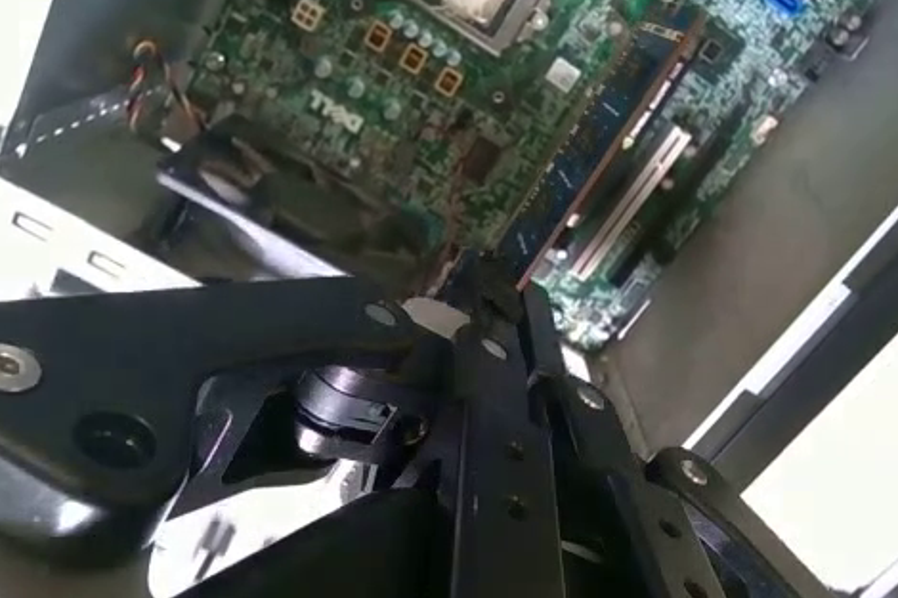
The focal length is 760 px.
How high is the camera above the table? 21.7 cm
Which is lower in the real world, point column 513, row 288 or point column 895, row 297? point column 895, row 297
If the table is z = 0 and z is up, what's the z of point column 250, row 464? 13.7 cm
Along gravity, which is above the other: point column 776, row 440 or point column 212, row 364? point column 212, row 364
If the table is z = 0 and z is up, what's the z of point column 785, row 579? 14.1 cm
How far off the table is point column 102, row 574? 16.6 cm
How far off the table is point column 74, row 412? 15.9 cm
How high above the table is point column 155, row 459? 16.0 cm
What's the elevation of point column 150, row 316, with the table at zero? 14.0 cm
